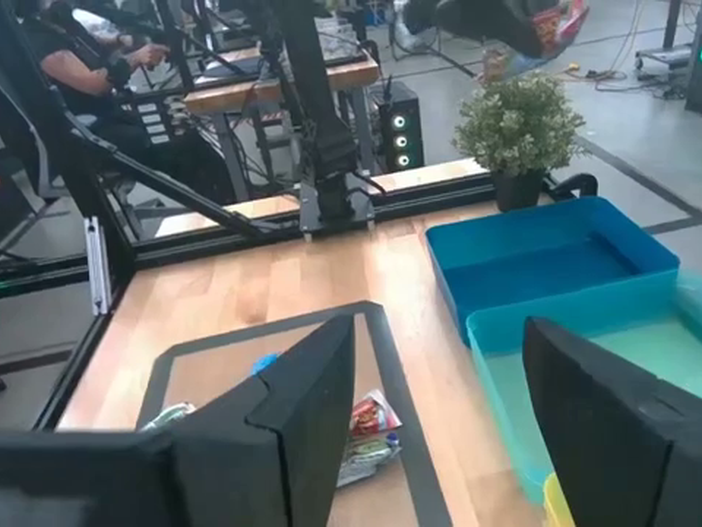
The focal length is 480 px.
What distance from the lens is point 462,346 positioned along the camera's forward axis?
53.6cm

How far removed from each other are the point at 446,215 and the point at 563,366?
72.5 cm

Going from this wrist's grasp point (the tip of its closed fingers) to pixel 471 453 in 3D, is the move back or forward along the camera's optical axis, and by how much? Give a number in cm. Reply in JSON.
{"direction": "forward", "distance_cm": 31.7}

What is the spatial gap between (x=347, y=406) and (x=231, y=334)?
56.5cm

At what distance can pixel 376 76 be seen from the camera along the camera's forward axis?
6.454 feet

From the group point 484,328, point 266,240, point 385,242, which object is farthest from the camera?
point 266,240

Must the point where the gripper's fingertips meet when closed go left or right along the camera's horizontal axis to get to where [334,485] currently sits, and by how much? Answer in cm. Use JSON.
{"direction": "left", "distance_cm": 2.3}

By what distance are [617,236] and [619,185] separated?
2.119m

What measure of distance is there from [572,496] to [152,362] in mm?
615

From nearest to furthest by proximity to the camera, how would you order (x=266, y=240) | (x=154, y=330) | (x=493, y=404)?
1. (x=493, y=404)
2. (x=154, y=330)
3. (x=266, y=240)

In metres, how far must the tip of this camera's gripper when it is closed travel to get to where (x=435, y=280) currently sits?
0.545

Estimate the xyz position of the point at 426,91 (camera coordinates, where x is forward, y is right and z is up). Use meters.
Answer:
(4.322, 0.707, 1.600)

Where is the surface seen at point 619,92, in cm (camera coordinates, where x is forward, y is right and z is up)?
(356.0, 214.8, 136.5)

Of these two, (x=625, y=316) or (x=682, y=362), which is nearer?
(x=682, y=362)

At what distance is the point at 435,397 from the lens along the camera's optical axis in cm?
48.6

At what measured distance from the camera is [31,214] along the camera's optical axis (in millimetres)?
3570

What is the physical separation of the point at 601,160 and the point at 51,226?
11.642 feet

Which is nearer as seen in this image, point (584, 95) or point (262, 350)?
point (262, 350)

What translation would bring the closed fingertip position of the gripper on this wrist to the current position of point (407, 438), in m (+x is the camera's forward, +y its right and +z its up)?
(0.344, 0.035, -0.151)

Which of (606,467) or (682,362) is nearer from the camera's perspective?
(606,467)

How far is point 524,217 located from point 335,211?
0.312m

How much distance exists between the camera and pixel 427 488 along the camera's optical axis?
40.6 centimetres

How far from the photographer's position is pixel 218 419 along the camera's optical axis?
6.3 cm

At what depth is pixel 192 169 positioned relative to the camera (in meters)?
2.187

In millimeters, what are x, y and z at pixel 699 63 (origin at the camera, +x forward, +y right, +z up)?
(2935, 2350, 1346)

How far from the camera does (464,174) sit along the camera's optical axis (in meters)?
0.879

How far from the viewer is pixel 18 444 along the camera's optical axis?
0.121 feet
